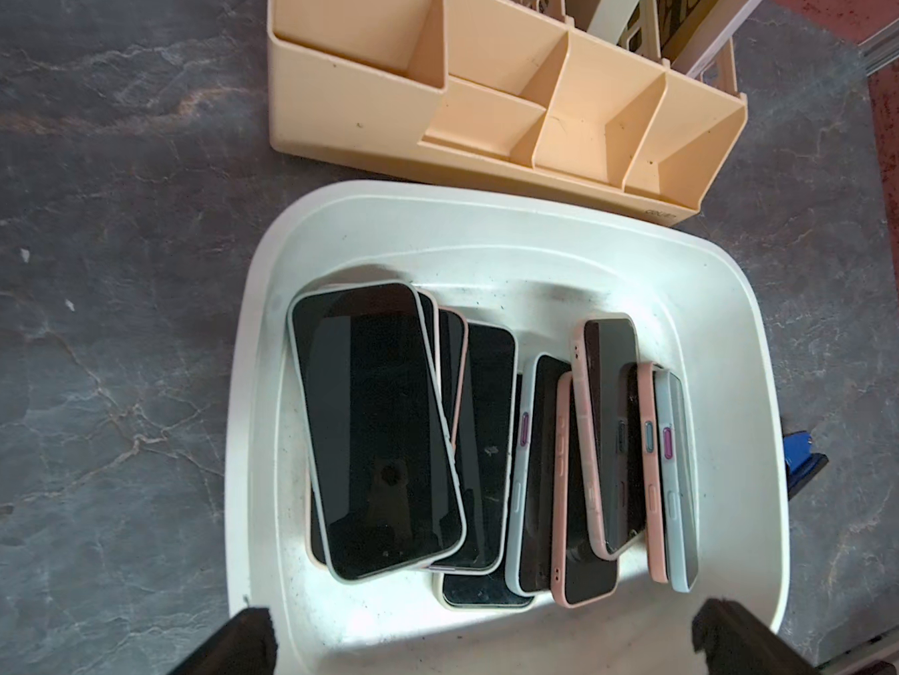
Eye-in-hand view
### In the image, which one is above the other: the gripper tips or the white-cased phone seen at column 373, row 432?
the white-cased phone seen at column 373, row 432

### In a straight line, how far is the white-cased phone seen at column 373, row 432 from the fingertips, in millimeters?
169

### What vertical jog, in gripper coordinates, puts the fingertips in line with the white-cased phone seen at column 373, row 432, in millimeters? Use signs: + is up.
-53

